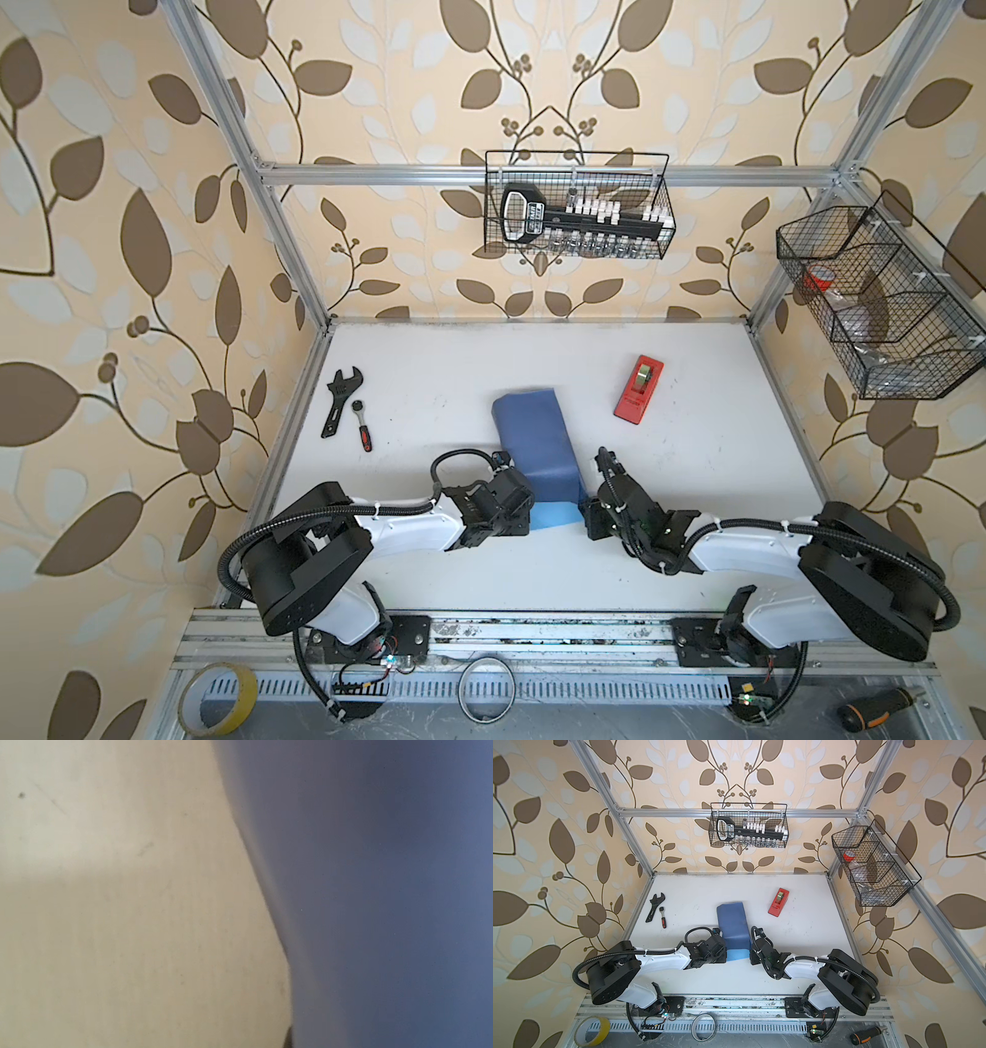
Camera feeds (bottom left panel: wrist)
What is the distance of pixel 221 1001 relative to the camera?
0.098 m

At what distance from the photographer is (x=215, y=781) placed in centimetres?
8.8

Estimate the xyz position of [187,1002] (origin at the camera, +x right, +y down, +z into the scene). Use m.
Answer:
(-0.014, 0.026, 0.097)

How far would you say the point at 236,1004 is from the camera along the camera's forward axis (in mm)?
99

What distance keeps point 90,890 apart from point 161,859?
17 millimetres

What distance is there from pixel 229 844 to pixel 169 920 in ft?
0.077

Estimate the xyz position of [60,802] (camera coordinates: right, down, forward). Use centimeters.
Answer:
(-4.2, -2.0, 8.6)

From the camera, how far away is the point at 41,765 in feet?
0.277

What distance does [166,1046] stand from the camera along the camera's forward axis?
9.8cm

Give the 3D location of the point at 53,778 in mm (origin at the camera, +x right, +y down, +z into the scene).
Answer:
(-43, -25, 85)

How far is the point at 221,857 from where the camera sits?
9.2 cm

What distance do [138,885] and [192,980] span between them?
1.07 inches

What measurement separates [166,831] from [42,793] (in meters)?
0.027

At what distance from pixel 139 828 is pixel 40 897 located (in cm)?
2.6

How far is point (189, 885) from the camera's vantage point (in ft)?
0.303

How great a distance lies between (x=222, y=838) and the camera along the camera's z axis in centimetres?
9.2

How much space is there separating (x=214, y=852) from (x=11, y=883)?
0.145 ft

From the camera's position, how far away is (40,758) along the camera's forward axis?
0.084 m
